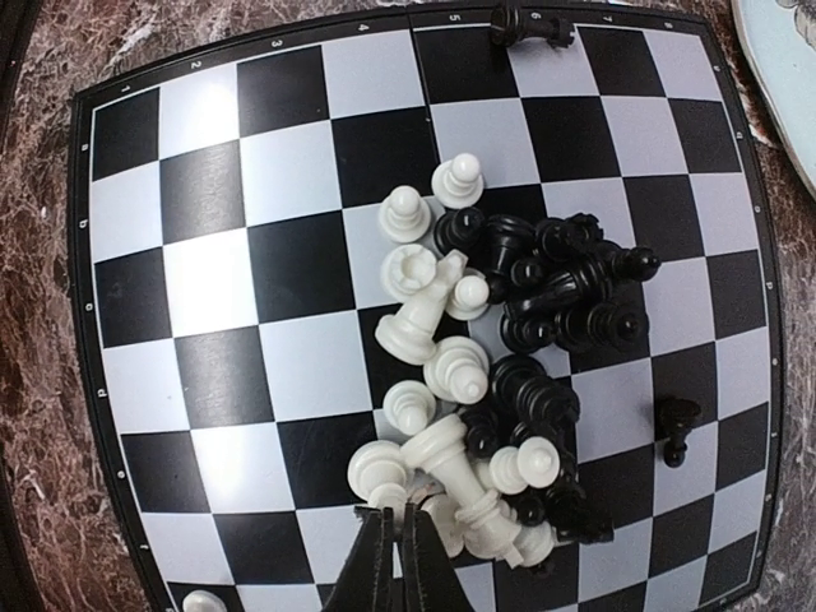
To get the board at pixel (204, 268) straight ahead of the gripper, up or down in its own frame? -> up
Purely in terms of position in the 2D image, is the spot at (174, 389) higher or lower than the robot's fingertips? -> higher
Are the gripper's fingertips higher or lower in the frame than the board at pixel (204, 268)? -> lower
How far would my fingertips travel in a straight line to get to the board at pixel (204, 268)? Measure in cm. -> 9.8
